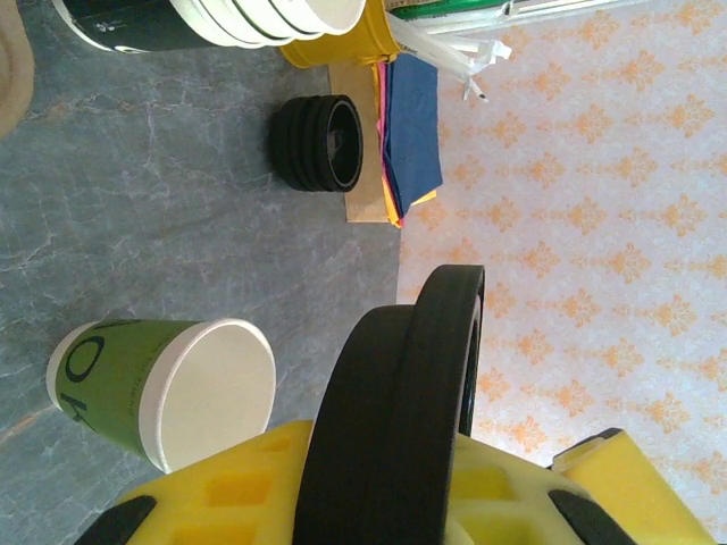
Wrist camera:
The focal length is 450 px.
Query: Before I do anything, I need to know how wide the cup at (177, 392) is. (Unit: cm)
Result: Around 7.6 cm, I'd say.
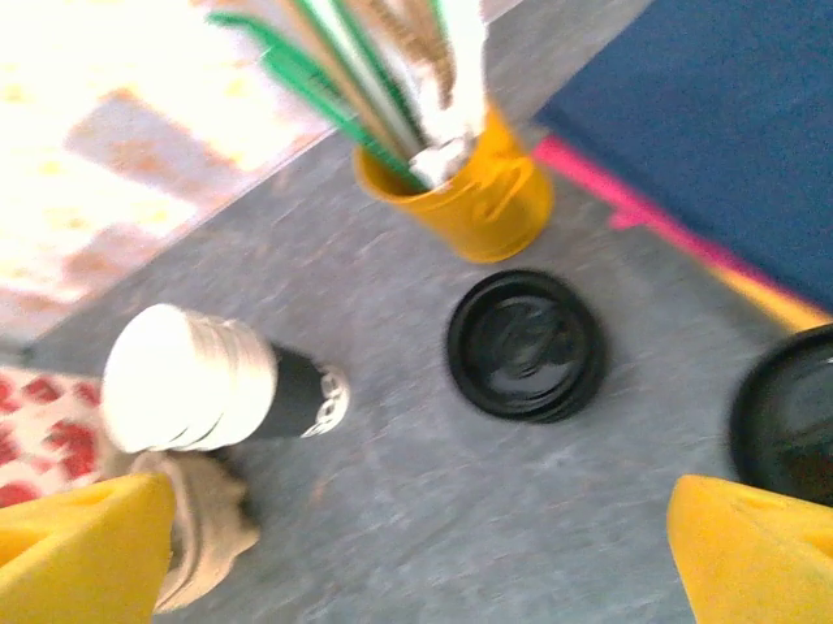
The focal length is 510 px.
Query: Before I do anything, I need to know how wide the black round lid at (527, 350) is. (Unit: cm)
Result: Around 9.2 cm, I'd say.
